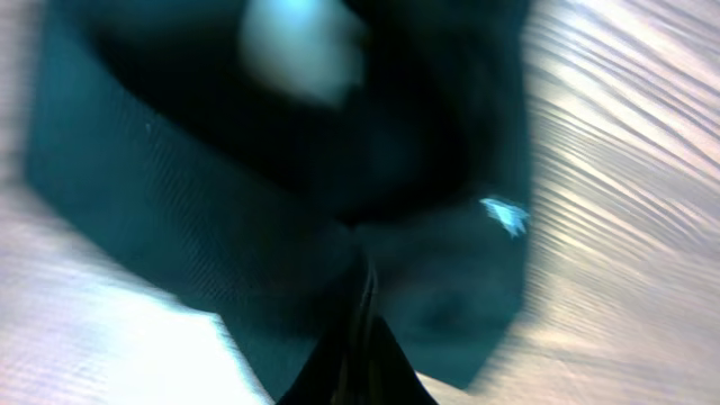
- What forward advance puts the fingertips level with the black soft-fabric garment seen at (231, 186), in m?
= 0.091
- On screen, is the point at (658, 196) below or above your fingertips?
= above
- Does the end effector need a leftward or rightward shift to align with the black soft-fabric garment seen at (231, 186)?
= left
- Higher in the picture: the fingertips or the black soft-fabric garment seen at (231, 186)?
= the black soft-fabric garment seen at (231, 186)
